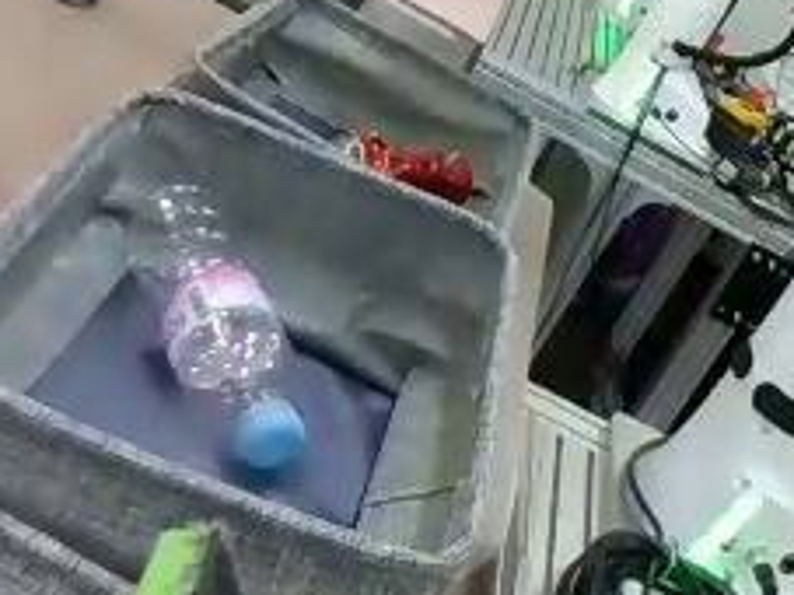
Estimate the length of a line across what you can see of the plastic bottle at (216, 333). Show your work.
True size ≈ 5.6 cm
Edges: (167, 358), (271, 307)
Apparent size = sqrt((271 - 167)^2 + (358 - 307)^2) = 116 px
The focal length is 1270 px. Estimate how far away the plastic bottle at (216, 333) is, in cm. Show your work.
Depth = focal length * true size / apparent size = 1270 * 5.6 / 116 = 61.3 cm
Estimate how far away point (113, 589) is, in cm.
36.3
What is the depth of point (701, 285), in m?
2.454
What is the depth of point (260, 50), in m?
0.957
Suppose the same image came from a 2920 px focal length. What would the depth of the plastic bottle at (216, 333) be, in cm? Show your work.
Depth = focal length * true size / apparent size = 2920 * 5.6 / 116 = 141.0 cm
